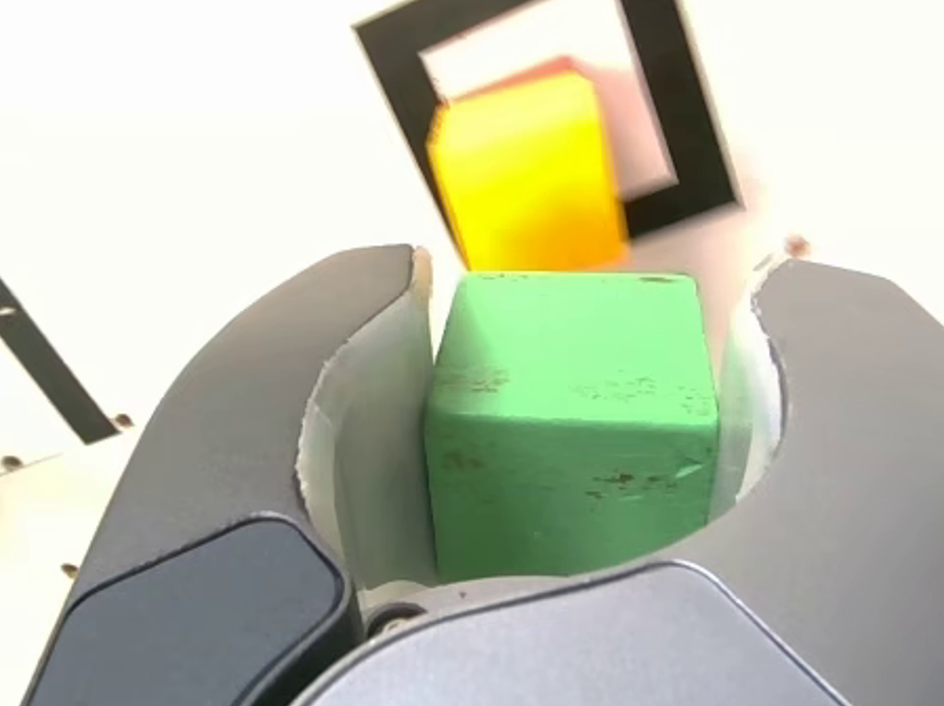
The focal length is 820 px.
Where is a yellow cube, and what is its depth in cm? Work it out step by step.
Location: (520, 152)
Edges: (443, 197), (609, 162)
Span in pixels = sqrt((609 - 443)**2 + (197 - 162)**2) = 170 px
True span ~ 4.1 cm
Depth = focal length * true span / span in pixels = 820 * 4.1 / 170 = 19.8 cm
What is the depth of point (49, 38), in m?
0.275
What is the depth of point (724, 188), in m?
0.278
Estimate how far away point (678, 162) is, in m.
0.275
